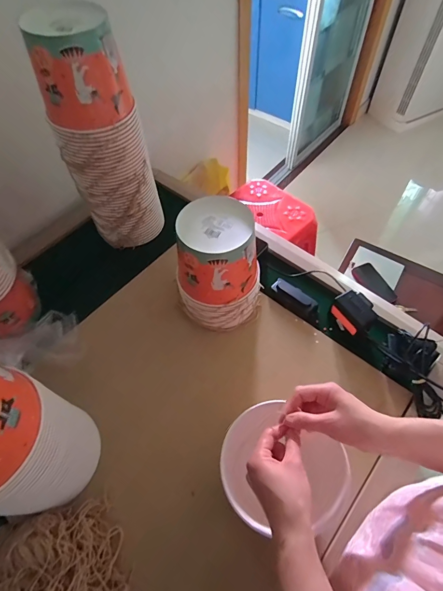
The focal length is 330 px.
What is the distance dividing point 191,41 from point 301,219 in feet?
2.439

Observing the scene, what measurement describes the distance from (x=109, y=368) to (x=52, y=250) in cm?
32.7

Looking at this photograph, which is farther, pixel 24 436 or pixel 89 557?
pixel 89 557

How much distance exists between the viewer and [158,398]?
827 mm

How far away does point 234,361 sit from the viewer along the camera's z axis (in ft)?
2.145

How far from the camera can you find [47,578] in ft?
1.423

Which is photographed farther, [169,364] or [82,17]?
[169,364]

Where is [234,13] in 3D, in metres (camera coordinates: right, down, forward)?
(0.044, -0.928, 1.094)

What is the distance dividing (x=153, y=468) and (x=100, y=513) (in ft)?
0.325

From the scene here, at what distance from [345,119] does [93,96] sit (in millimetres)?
2303

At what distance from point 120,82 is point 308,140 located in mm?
1832

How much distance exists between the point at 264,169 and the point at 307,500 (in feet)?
7.566

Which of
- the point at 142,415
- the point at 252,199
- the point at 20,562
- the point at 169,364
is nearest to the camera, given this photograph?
the point at 20,562

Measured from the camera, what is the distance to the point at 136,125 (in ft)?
2.098

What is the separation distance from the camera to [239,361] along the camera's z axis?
0.653 metres

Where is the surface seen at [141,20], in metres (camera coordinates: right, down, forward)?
(-0.264, -0.903, 1.093)

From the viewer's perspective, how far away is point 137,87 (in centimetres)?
122.9

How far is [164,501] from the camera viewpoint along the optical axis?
52.3 cm

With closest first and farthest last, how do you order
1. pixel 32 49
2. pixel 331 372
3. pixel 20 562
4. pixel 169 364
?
pixel 20 562 < pixel 32 49 < pixel 331 372 < pixel 169 364

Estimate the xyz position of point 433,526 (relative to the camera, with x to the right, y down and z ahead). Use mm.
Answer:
(210, 229, 329)

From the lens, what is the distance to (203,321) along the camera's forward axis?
0.681 metres

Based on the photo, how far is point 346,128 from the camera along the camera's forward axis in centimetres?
241.3

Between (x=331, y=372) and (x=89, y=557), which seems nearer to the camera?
(x=89, y=557)
